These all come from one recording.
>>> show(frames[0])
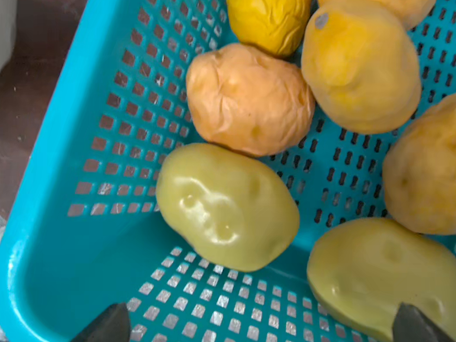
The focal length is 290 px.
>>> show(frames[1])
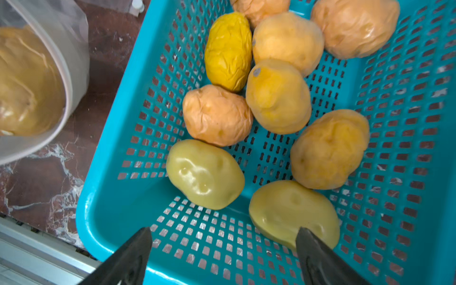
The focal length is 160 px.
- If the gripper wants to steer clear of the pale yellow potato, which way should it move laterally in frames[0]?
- Left.
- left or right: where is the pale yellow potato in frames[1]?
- Right.
